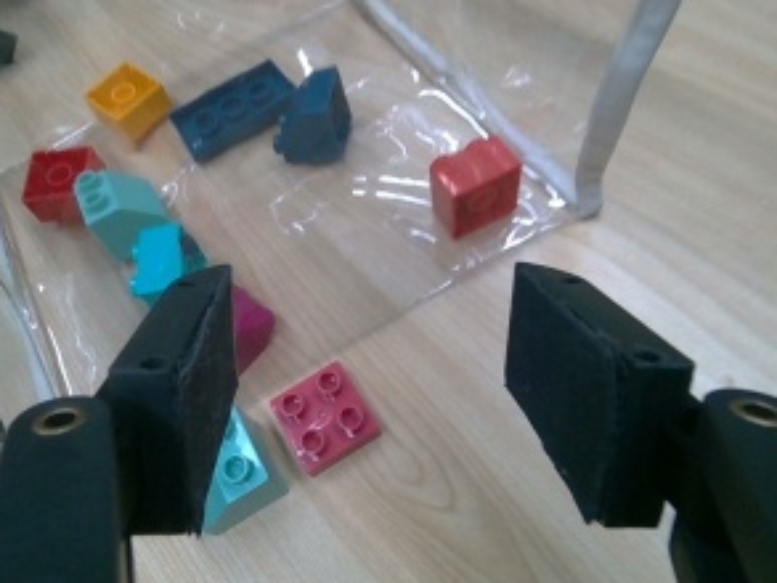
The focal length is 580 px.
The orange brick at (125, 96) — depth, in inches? 12.0 in
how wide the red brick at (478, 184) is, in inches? 1.5 in
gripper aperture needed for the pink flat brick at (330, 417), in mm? 31 mm
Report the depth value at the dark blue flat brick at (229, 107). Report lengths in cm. 30.1 cm
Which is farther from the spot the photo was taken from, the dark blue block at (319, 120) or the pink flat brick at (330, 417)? the dark blue block
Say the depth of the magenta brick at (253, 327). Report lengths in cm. 22.7 cm
